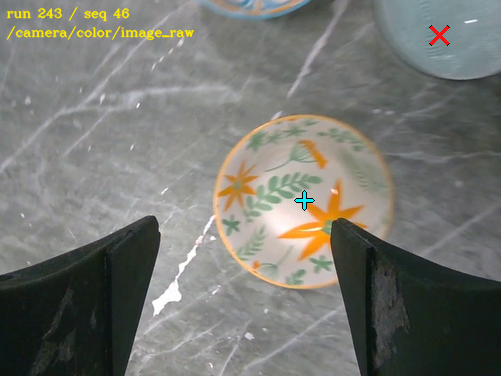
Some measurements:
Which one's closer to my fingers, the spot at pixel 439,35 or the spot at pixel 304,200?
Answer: The spot at pixel 304,200
